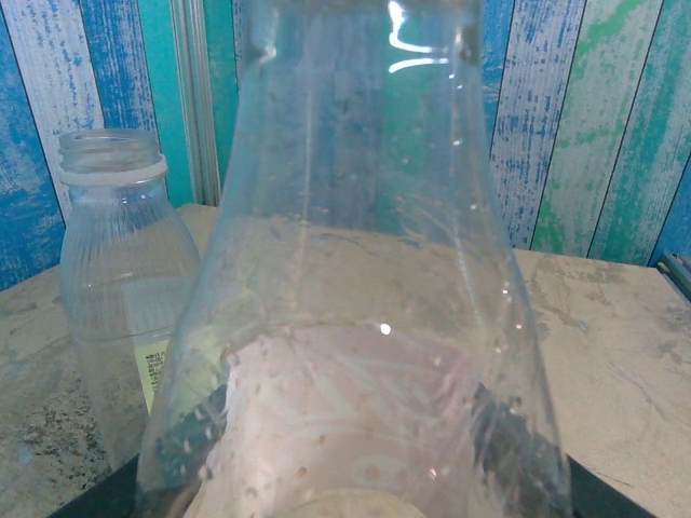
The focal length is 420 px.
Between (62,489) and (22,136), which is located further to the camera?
(22,136)

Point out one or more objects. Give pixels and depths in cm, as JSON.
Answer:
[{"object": "pale green-label bottle", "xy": [113, 291], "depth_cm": 17.2}]

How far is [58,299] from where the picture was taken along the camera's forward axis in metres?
0.427

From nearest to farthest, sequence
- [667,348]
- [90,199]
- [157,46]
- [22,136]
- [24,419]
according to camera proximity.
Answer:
[90,199], [24,419], [667,348], [22,136], [157,46]

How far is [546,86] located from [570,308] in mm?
298

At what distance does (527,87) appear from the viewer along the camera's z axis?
0.556m

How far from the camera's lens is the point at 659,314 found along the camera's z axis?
0.439 m

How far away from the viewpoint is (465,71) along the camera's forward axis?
54.0cm

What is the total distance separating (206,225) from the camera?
0.633 meters

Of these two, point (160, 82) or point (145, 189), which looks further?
point (160, 82)

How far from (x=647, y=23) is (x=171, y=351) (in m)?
0.617

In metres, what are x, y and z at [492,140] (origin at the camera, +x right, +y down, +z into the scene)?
(0.206, -0.168, 0.595)

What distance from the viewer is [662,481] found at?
10.25 inches

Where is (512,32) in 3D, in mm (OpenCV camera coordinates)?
(211, -291, 535)

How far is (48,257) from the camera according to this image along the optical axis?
502 mm

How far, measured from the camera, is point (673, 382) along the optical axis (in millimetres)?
343

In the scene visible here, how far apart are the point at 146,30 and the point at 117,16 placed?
0.050m

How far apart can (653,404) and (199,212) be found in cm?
62.6
